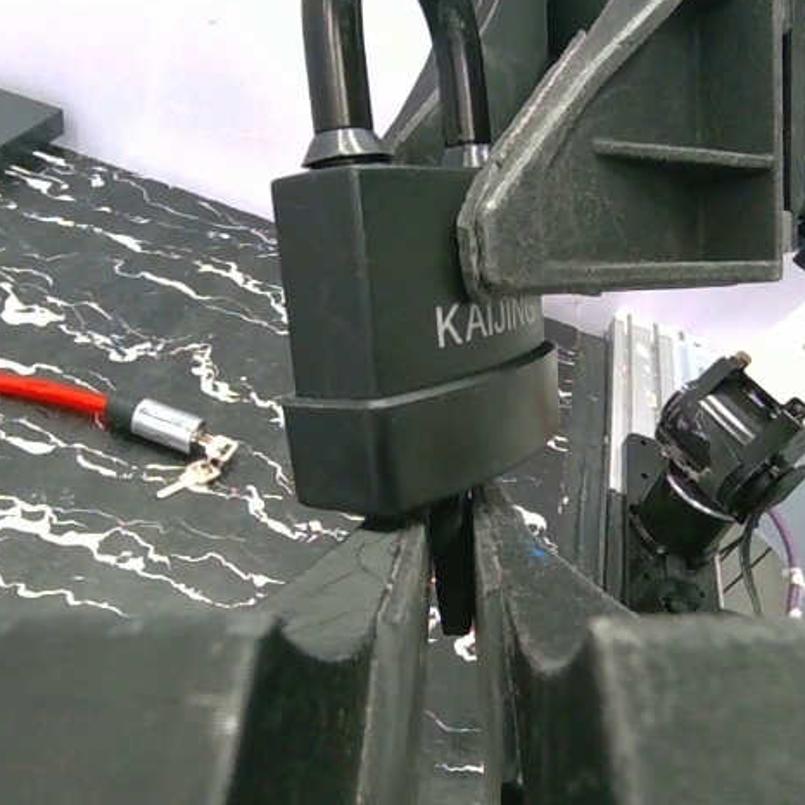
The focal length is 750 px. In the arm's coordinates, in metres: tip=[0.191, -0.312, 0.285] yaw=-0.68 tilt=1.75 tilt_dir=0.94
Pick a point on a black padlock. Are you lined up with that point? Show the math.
Black padlock: at (422, 408)
Where the gripper would land if it went straight down: (449, 486)
Error right in the image: about -0.015 m
Error up in the image: about -0.025 m (measured parallel to the ground, though from here the point appears above the landing spot)
Image right, in the arm's axes = (cos(yaw), sin(yaw)) = (cos(-0.68), sin(-0.68)) = (0.778, -0.629)
Image up, in the arm's axes = (-sin(yaw), cos(yaw)) = (0.629, 0.778)
Move = error right * image right + error up * image up = -0.015 * (0.778, -0.629) + (-0.025) * (0.629, 0.778) = (-0.027, -0.010) m
New position = tip + move = (0.191, -0.312) + (-0.027, -0.010) = (0.164, -0.322) m
Distance to move = sqrt((-0.027)^2 + (-0.010)^2) = 0.029 m
Lined up (within 0.02 m)? 0.029 >= 0.02, so no
